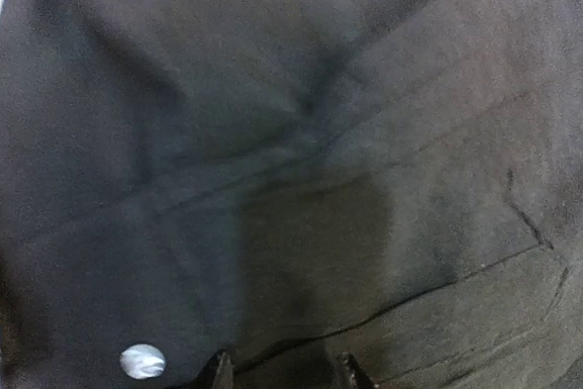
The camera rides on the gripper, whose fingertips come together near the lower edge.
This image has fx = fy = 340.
Q: Operator question: how far should I jog the arm left/right and up/down to center on the black cloth near (294, 162)? I need it in centimeters. No need to be exact.
A: right by 0, then up by 5
Q: Left of the end effector or right of it, where's the white button near (143, 362)?
A: left
Q: Along the line the hand is pointing, how far ahead of the fingertips does the black cloth near (294, 162) lie? I need it in centimeters. No need to be exact.
A: 3
